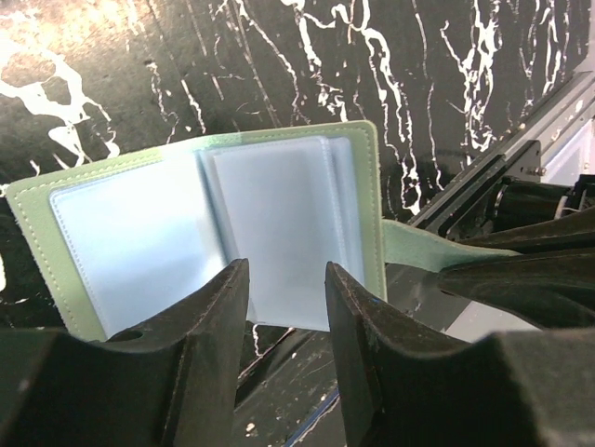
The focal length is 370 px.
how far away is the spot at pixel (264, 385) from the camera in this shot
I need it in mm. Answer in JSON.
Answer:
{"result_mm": 236}
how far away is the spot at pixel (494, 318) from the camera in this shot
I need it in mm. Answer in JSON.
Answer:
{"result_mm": 444}
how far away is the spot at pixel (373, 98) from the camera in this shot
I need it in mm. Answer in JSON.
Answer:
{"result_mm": 238}
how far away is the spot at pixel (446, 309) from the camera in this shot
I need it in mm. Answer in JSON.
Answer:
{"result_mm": 360}
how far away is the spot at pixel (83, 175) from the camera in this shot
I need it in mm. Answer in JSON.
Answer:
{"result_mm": 141}
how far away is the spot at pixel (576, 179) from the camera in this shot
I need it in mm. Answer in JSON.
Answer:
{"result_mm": 536}
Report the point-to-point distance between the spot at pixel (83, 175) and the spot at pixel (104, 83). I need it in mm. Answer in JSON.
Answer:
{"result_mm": 38}
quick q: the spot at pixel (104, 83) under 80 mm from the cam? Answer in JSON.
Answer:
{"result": false}
